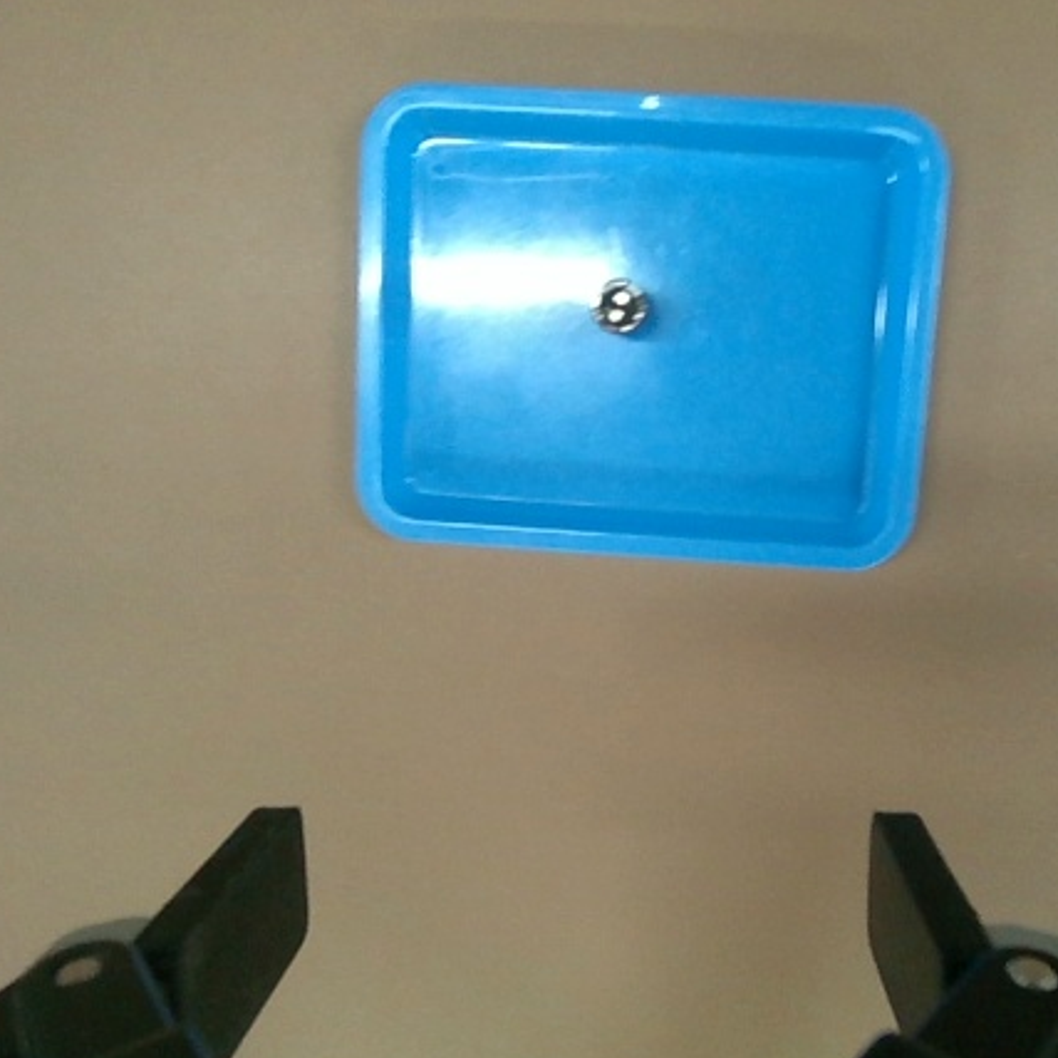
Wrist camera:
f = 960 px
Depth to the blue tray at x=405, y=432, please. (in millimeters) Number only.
595

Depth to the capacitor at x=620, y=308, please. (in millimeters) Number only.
533

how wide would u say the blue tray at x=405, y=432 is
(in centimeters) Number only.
33.6

